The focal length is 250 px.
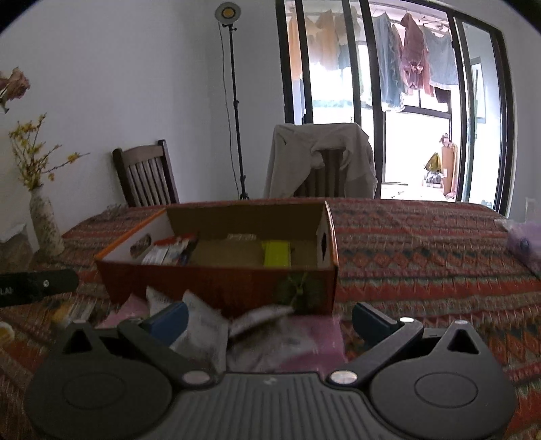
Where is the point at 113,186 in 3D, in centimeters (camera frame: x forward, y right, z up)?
(87.3, -65.3, 24.0)

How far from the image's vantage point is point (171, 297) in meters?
0.294

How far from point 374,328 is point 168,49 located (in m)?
1.684

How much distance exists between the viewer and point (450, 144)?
289.9cm

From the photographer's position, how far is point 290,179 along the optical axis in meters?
1.224

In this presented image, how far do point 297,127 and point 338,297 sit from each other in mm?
1065

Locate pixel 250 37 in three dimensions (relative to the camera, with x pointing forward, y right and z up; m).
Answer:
(1.506, -0.172, 1.664)

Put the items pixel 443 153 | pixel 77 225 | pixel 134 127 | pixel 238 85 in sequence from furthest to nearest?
pixel 443 153, pixel 238 85, pixel 134 127, pixel 77 225

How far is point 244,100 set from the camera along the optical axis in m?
1.733

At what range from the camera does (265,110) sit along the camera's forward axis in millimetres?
1779

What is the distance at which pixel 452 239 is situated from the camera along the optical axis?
16.60 inches

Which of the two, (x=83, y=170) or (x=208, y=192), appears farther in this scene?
(x=208, y=192)

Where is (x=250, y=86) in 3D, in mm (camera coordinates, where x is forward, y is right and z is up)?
(1692, -165, 1238)

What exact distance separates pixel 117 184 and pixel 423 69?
10.559ft

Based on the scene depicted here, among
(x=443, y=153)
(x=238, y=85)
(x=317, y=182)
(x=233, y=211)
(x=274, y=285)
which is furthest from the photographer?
(x=443, y=153)

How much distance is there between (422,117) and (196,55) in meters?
3.169

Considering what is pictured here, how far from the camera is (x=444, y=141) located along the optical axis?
295.4cm

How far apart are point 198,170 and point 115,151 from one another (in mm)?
878

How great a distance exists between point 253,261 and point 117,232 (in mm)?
439

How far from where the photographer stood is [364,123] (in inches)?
72.06

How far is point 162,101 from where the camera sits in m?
1.140

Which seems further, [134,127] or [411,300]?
[134,127]

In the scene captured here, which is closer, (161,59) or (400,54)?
(161,59)
